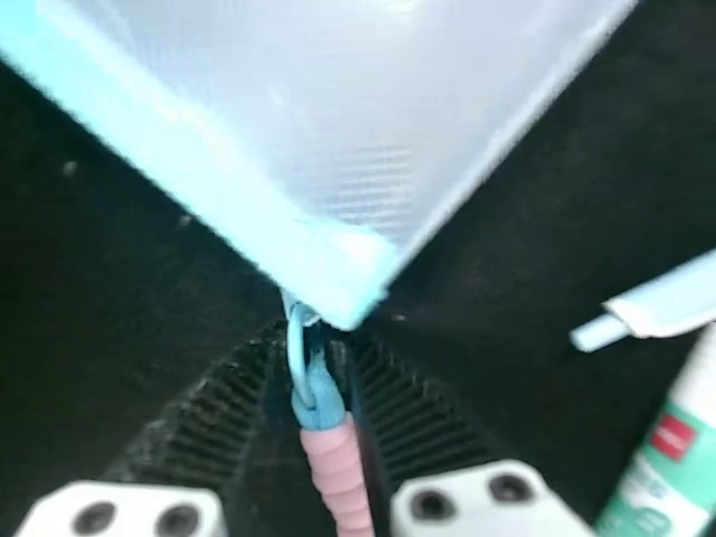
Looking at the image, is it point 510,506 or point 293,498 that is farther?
point 293,498

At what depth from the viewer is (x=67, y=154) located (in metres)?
0.115

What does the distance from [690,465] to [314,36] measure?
0.128m

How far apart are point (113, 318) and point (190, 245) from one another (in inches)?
1.08

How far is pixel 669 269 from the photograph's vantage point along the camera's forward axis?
0.406 ft

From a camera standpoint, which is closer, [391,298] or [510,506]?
[510,506]

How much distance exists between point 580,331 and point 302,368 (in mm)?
67

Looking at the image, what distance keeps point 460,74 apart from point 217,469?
93 mm

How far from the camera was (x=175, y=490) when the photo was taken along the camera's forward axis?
7.7cm

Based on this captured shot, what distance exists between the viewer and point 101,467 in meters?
0.131

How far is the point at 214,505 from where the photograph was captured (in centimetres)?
7.5

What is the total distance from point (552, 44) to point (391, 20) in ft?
0.117

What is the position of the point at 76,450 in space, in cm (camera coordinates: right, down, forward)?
(-7.5, 4.7, 13.0)

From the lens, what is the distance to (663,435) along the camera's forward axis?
121 mm

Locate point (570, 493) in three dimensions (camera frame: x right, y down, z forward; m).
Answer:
(0.053, 0.059, 0.134)

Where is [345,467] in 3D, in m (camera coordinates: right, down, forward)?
(-0.006, 0.048, 0.124)

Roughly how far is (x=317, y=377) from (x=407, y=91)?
0.070m

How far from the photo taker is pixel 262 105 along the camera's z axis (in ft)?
0.367

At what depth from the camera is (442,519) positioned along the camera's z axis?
0.248ft

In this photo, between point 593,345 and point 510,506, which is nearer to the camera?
point 510,506

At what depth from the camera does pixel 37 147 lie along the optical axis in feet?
0.378
